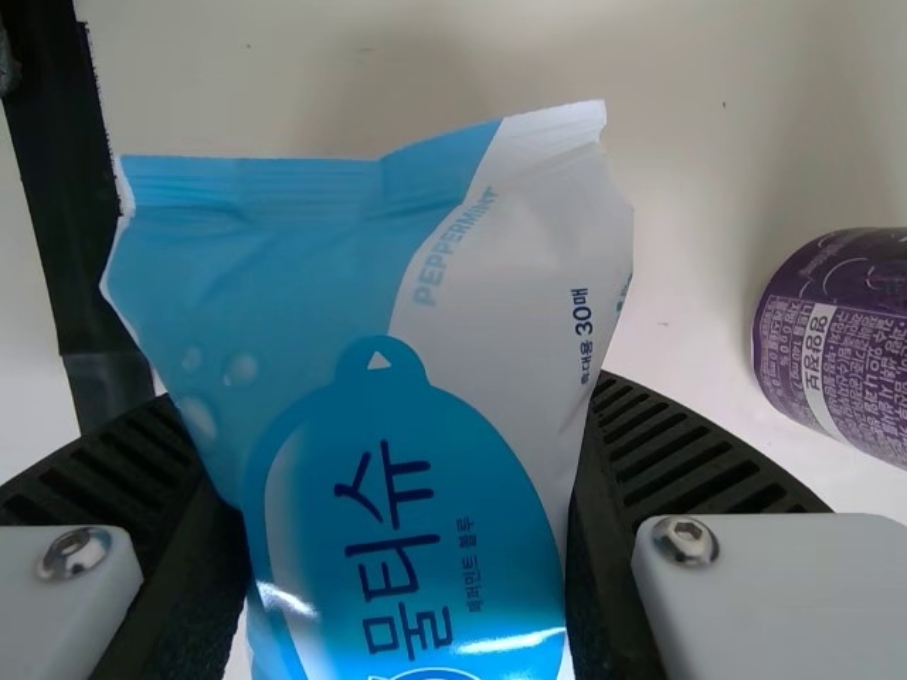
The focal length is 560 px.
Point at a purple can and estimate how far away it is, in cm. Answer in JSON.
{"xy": [835, 342], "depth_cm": 12.6}
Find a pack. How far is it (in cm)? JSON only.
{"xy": [411, 469], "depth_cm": 7.4}
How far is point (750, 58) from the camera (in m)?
0.14
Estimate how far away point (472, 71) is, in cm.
13.2
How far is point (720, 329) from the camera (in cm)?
15.3
